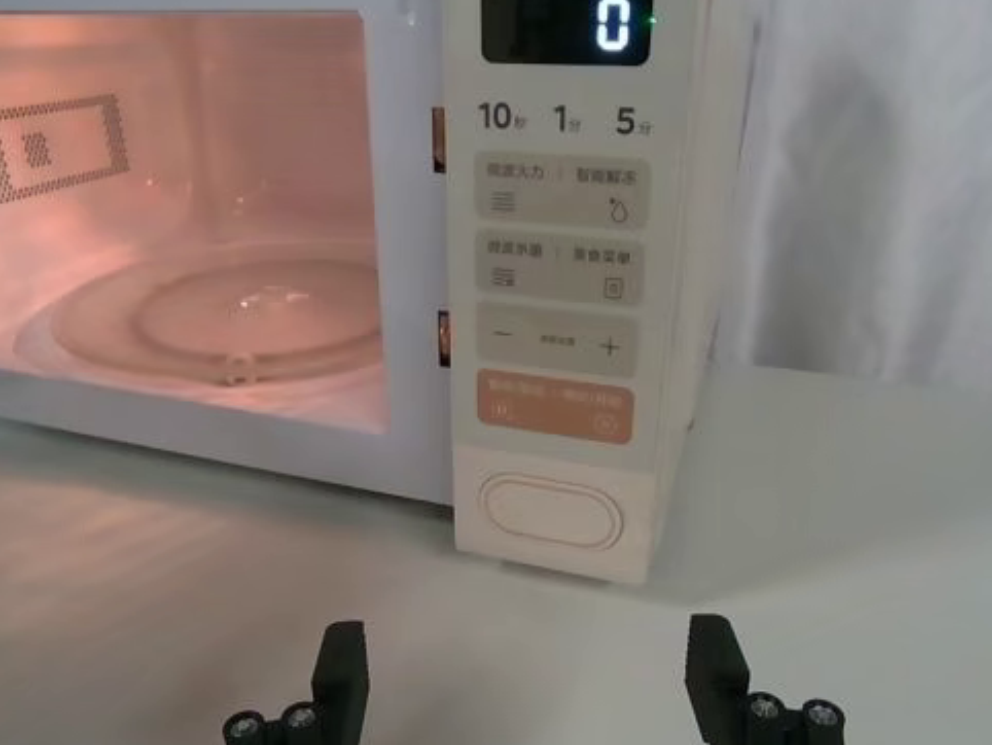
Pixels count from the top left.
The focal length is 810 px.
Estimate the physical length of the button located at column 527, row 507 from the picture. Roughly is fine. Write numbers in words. Six centimetres.
